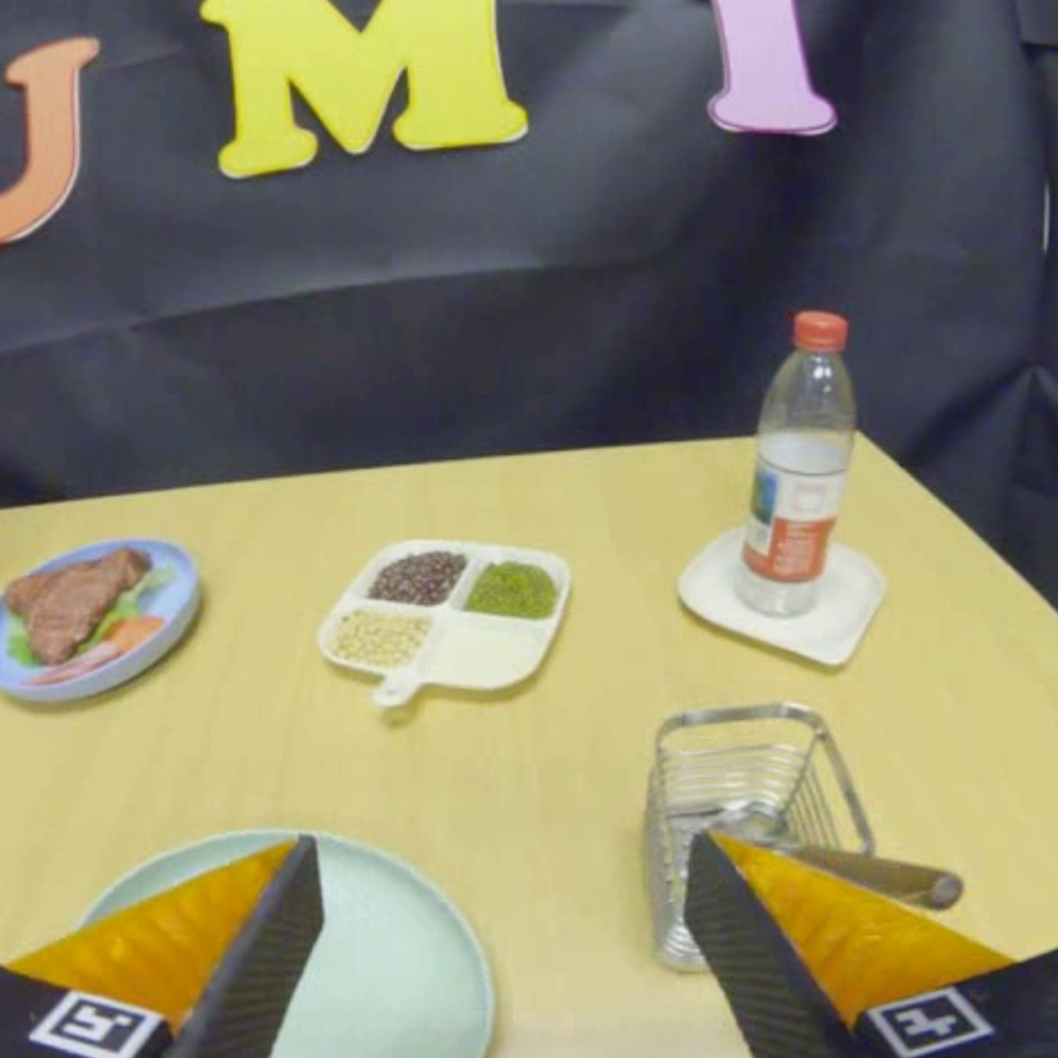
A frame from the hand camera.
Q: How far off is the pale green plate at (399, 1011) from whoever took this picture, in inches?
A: It's about 9.8 inches away.
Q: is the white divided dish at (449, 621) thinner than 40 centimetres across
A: yes
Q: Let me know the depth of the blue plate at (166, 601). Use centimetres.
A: 51.6 centimetres or so.
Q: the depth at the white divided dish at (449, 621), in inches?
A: It's 19.3 inches away.
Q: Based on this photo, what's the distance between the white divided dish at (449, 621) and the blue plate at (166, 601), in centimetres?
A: Best guess: 22.7 centimetres.
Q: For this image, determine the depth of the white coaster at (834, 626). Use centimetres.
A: Close to 47.3 centimetres.
